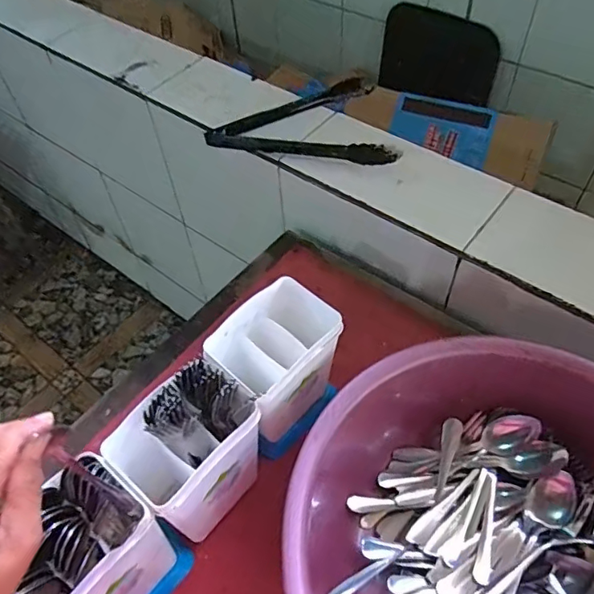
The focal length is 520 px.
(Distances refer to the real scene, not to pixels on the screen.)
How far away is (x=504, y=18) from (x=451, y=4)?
15.6 cm

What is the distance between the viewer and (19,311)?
64.66 inches

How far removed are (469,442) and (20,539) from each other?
0.45m

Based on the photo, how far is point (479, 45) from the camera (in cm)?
150.1

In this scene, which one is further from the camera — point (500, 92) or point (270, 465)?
point (500, 92)

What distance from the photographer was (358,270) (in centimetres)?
78.8

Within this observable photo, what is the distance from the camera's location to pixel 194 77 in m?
0.90

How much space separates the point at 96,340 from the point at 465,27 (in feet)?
4.67

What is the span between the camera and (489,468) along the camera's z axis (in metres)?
0.56

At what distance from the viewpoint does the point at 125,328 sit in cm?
158.6

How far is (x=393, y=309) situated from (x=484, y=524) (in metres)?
0.31

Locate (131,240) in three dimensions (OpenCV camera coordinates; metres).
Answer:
(-0.490, -0.167, 1.539)

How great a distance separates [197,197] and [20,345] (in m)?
0.91

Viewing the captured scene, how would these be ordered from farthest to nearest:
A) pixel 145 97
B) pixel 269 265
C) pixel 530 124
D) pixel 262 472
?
pixel 530 124, pixel 145 97, pixel 269 265, pixel 262 472

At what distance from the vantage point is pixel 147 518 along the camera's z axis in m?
0.42

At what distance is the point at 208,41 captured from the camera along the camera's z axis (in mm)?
2068

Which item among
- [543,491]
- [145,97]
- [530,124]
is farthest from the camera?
[530,124]

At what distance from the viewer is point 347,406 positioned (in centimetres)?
51.3

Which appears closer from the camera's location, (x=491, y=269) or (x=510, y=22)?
(x=491, y=269)

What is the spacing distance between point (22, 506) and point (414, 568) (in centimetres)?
38.5

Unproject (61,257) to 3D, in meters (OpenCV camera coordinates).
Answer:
(-0.801, -0.135, 1.768)

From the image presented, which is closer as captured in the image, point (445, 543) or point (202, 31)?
point (445, 543)

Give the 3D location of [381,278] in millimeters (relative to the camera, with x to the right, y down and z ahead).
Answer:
(127, -28, 783)
